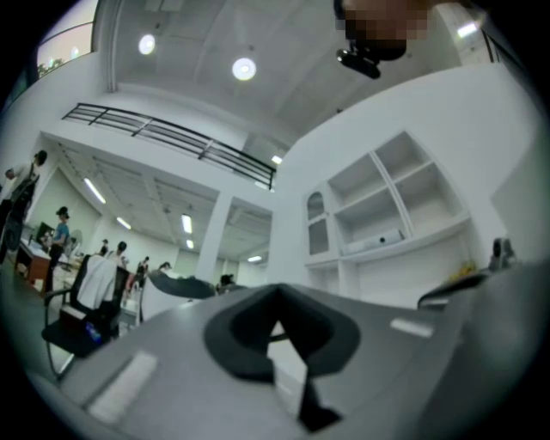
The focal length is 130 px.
Of the spot at (x=382, y=160) and the spot at (x=227, y=188), nearest the camera position is the spot at (x=382, y=160).
The distance from the camera to the spot at (x=177, y=117) is 219 cm.
The camera depth at the spot at (x=165, y=201) is 248 cm.
The distance from the camera to the spot at (x=369, y=296) comes out to 65 cm.
The distance from the camera to the spot at (x=246, y=128) is 323 cm.
Looking through the camera, the spot at (x=388, y=207) is about 70 cm away.
